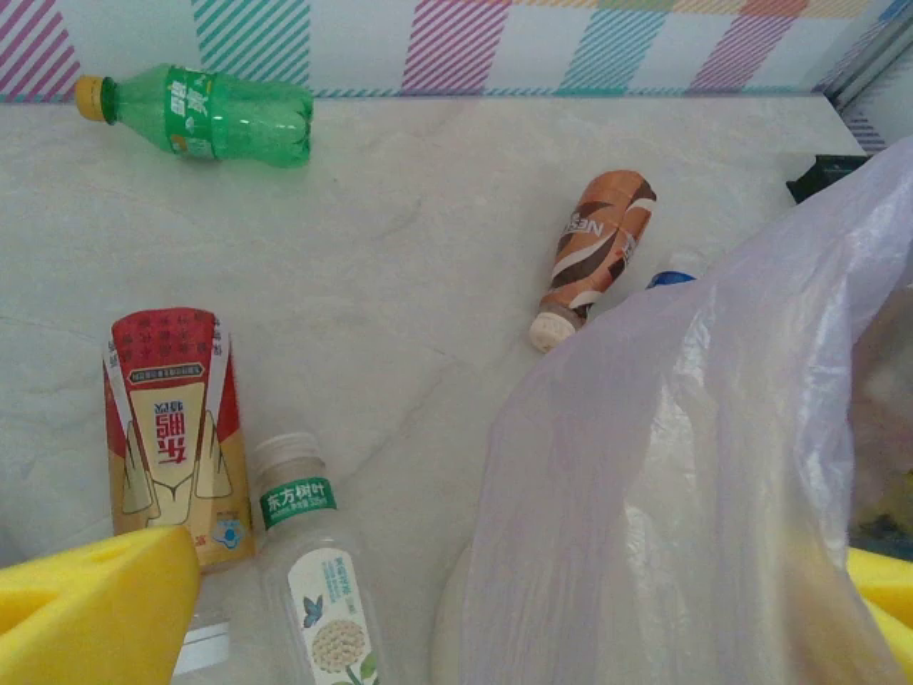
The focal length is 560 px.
Compared to the carton at <169, 420>, which way vertically is the green bottle at <213, 112> in the image, down or up?
1: up
2: down
1
Imagine the robot picked up the carton at <169, 420> and placed it at the copper-brown bottle at <597, 250>. Would it have moved the object closer to the camera or farther from the camera?
1: farther
2: closer
1
Image-space vertical direction needed to move the carton at <169, 420> onto the copper-brown bottle at <597, 250>: up or down?
1: down
2: up
2
Which way along the image's horizontal axis does the copper-brown bottle at <597, 250> need to go to meet the carton at <169, 420>? Choose left or right.
1: left
2: right
1
Using the copper-brown bottle at <597, 250> as the anchor, say whether the green bottle at <213, 112> is right or left of it in the image.
1: left
2: right
1
